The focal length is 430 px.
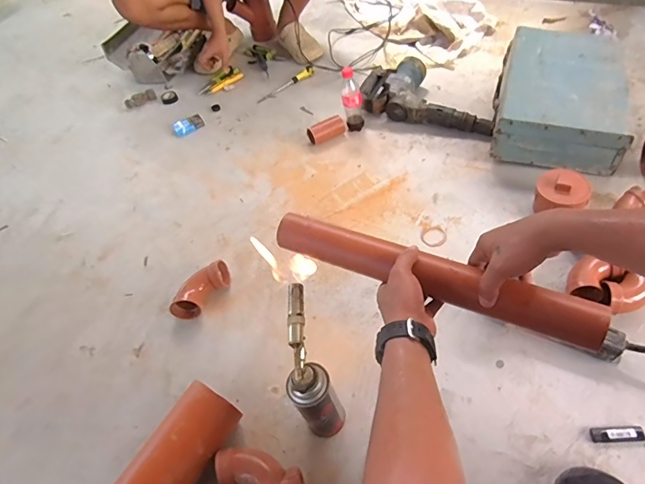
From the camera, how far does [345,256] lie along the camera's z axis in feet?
1.940

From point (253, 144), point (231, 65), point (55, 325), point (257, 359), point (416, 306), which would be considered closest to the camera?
point (416, 306)

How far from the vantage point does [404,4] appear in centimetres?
172.9

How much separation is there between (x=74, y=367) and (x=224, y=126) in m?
0.800

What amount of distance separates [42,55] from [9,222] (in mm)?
1065

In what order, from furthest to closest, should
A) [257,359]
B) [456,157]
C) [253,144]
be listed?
[253,144] > [456,157] > [257,359]

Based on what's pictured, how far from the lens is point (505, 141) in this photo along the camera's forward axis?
98.0 centimetres

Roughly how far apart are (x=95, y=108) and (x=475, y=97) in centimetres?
127.9

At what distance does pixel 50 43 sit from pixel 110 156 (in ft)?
3.448

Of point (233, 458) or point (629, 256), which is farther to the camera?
point (233, 458)

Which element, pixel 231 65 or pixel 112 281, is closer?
pixel 112 281

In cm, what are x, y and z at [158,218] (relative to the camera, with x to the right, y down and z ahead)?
(-42.2, -6.0, 115.6)

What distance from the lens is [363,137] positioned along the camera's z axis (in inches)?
48.41

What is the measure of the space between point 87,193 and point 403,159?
889 mm

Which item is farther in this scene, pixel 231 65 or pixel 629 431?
pixel 231 65

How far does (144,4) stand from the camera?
4.426ft

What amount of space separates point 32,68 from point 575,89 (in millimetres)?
2001

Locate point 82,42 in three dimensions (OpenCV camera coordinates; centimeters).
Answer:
(-104.3, -87.2, 197.2)

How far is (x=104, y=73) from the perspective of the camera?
172.6 cm

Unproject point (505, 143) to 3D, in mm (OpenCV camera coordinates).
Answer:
(441, -238, 986)

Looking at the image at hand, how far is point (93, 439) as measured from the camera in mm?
763

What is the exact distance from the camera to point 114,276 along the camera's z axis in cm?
105.1

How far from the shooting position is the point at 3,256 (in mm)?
1145
